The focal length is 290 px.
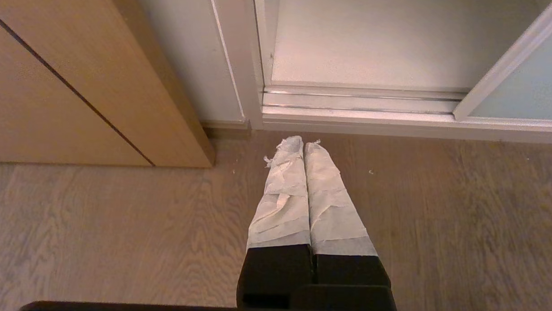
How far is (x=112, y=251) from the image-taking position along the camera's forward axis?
2.319ft

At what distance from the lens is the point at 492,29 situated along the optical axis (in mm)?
865

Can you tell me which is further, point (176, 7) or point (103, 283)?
point (103, 283)

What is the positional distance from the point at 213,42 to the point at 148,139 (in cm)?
25.4

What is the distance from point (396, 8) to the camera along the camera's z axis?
0.914 meters

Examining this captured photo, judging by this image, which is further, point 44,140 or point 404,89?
point 404,89

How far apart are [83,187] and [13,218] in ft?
0.615

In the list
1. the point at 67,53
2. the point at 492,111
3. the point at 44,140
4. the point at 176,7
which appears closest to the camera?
the point at 67,53

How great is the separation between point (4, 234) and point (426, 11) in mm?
1343

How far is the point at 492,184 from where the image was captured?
2.458 feet

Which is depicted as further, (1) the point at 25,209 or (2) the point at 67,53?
(1) the point at 25,209

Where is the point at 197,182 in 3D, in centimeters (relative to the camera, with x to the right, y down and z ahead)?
(-20.9, 7.3, 77.4)

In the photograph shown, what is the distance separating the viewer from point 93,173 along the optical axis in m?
0.792

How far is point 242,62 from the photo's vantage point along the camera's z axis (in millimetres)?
581

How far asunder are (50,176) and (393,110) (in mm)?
949

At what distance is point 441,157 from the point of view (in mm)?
785

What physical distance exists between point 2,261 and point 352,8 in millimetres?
1190

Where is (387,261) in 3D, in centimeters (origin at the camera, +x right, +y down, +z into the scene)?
(26.2, 24.8, 67.7)

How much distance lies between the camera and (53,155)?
2.373ft

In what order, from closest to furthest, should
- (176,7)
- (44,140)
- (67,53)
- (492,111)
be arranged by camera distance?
1. (67,53)
2. (176,7)
3. (44,140)
4. (492,111)

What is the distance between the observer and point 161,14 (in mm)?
473

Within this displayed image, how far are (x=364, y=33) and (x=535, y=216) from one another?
2.162 ft

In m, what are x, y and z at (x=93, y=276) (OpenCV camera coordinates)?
(-0.439, 0.291, 0.685)
